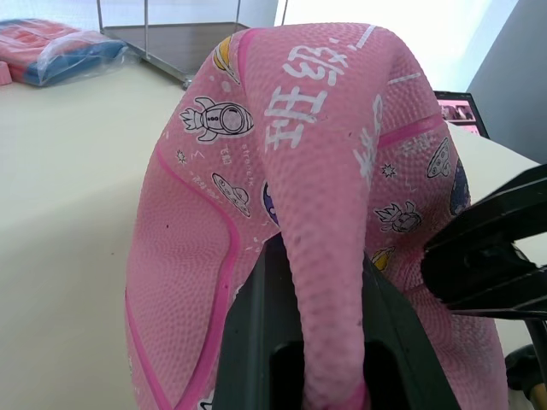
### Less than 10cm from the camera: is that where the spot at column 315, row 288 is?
yep

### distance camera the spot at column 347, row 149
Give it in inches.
about 2.5in

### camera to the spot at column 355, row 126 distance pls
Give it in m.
about 0.066m

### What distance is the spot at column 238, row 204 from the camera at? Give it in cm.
about 12.0cm

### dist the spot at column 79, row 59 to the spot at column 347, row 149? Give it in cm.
about 42.0cm

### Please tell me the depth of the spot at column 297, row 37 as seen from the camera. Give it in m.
about 0.079m

